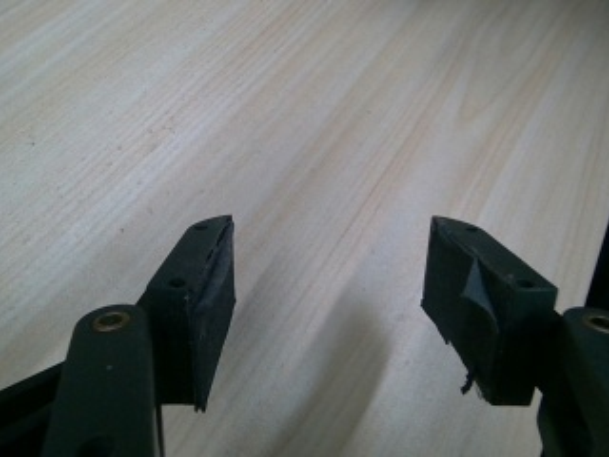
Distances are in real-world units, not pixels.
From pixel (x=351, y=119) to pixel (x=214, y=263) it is 9.3 centimetres.
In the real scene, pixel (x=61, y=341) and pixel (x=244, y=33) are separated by 12.7 centimetres, point to point.
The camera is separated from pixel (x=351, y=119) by 15.5 centimetres.
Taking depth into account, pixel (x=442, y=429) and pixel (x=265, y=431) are 5.0 centimetres apart.
